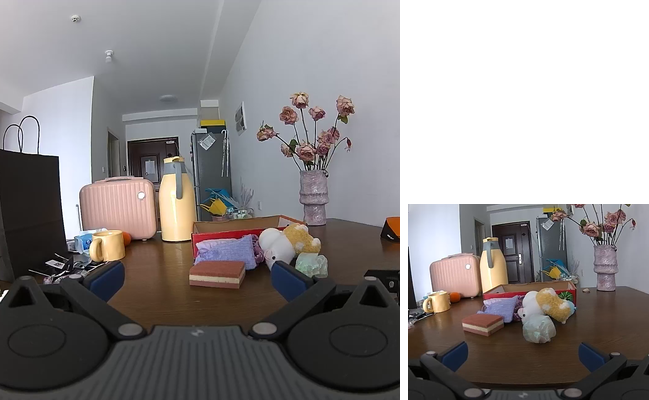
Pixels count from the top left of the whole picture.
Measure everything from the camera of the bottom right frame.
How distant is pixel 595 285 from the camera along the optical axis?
1.684m

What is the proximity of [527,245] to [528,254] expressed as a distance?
0.261 meters

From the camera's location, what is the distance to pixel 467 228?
3.192 m

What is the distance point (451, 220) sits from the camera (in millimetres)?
2763

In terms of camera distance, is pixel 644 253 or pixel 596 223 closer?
pixel 644 253

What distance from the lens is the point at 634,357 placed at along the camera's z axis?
10.16 inches

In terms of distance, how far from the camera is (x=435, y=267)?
2.796 feet

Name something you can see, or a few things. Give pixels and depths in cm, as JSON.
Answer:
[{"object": "red box", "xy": [500, 295], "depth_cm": 59.5}]

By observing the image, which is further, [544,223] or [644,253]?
[544,223]

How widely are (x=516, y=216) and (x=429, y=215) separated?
270.9 centimetres

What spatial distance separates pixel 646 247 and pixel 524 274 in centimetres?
456.6

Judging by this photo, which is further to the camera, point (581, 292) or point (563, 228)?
point (563, 228)

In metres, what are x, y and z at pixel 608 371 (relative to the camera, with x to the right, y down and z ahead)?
(0.038, 0.032, 0.070)

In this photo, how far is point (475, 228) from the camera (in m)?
3.690

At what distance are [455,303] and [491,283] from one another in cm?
21.5

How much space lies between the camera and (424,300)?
61.6cm

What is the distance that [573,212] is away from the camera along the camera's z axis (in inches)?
85.26

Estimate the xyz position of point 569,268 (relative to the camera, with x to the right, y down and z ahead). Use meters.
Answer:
(0.785, -0.644, 3.169)
